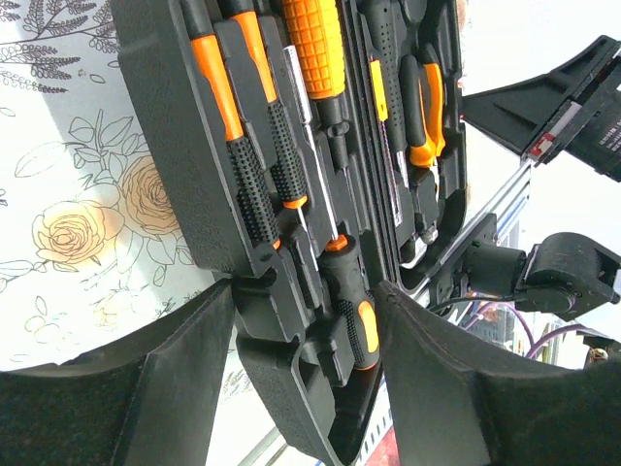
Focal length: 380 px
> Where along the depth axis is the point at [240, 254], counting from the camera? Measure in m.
0.139 metres.
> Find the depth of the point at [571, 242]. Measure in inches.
16.0 inches.
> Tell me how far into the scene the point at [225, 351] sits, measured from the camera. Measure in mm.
131 millimetres.
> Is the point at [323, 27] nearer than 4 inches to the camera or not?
No.
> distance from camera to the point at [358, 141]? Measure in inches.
8.1 inches.
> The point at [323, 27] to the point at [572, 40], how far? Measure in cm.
57.8 centimetres.
